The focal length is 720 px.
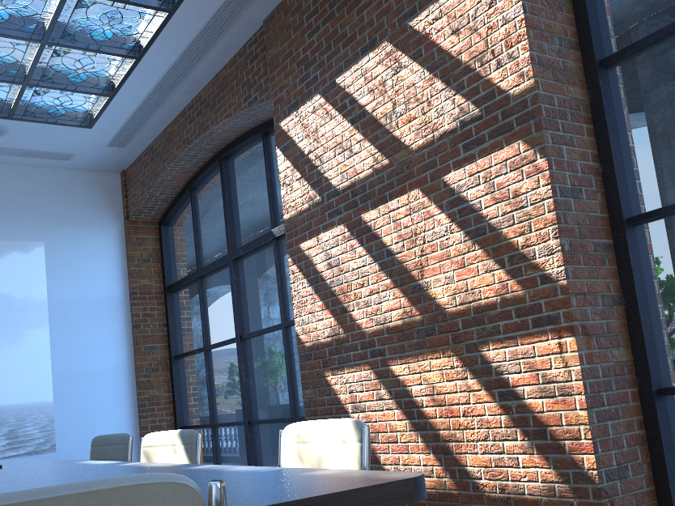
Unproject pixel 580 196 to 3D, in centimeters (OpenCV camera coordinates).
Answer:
(117, -27, 354)

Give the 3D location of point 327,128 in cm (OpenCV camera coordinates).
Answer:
(-7, -85, 500)

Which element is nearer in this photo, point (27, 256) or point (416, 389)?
point (416, 389)

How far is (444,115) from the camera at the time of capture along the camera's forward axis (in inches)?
159

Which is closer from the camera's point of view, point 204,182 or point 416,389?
point 416,389

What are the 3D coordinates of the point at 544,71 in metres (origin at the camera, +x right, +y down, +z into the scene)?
(1.00, -0.88, 3.59)

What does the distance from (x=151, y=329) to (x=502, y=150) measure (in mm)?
5768

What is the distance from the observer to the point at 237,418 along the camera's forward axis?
712 cm

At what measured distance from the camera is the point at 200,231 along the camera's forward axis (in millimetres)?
7930

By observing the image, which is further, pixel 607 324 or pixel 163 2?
pixel 163 2

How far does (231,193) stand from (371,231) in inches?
120

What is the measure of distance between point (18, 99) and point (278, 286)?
9.64ft

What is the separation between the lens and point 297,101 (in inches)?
210

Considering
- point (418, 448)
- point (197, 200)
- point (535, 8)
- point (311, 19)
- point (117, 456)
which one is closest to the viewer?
point (535, 8)

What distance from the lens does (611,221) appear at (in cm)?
361

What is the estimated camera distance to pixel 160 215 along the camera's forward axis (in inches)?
339

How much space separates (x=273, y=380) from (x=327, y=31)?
3107mm

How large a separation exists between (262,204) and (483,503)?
3.81 m

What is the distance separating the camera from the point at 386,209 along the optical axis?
4443mm

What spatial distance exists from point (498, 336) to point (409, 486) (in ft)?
7.55

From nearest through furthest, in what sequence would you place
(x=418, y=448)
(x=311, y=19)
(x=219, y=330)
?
(x=418, y=448) → (x=311, y=19) → (x=219, y=330)

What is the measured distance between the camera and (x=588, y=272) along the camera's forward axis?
3.44 metres

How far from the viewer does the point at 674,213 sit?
343 centimetres
